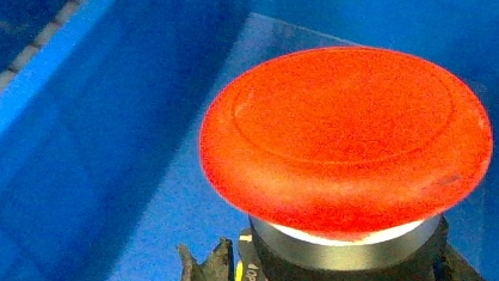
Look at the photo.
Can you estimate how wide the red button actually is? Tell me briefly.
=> Side to side, the width of the red button is about 4.1 centimetres.
